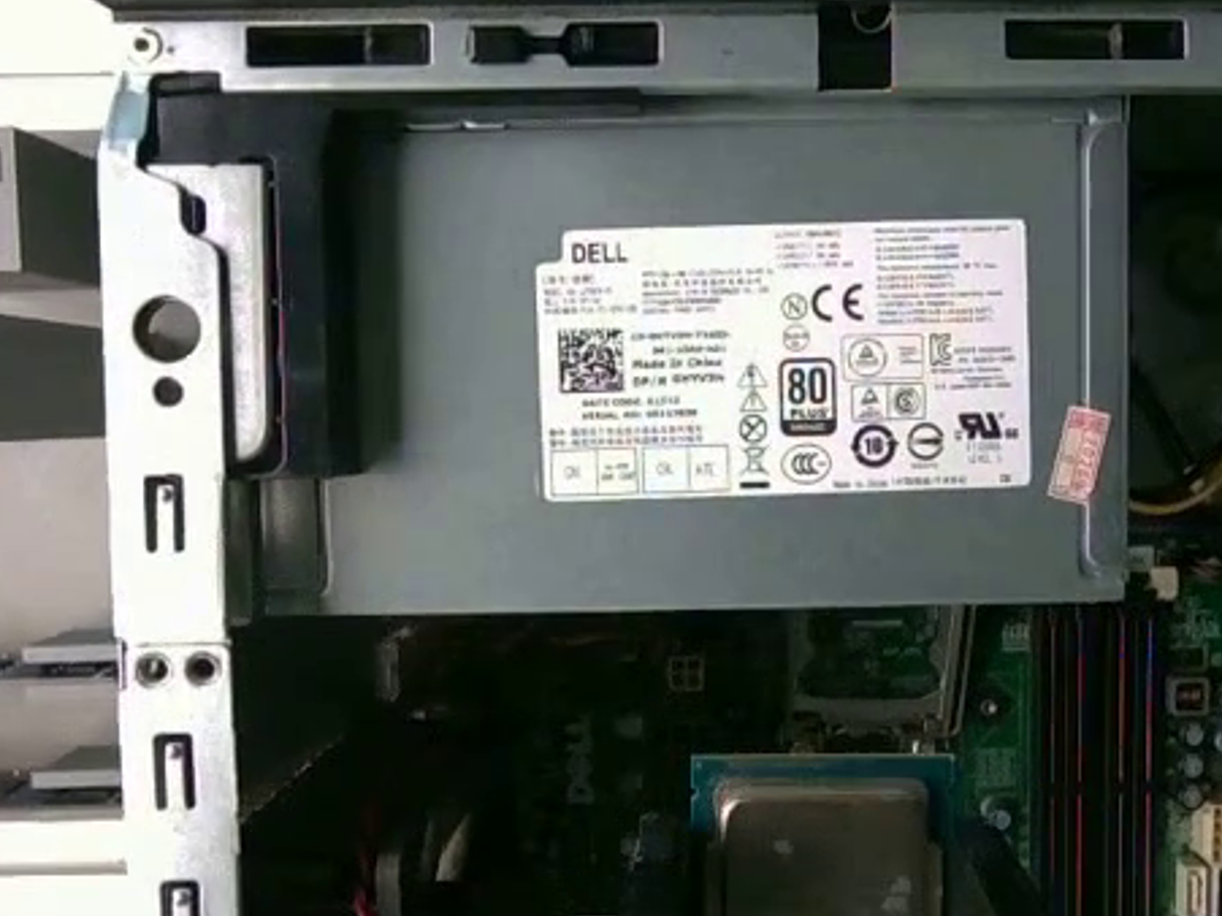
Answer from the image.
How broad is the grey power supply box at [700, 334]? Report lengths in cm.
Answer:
Around 7.9 centimeters
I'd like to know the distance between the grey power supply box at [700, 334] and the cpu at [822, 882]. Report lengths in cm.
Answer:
Around 8.3 centimeters
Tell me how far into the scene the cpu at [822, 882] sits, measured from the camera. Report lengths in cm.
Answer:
Around 15.1 centimeters
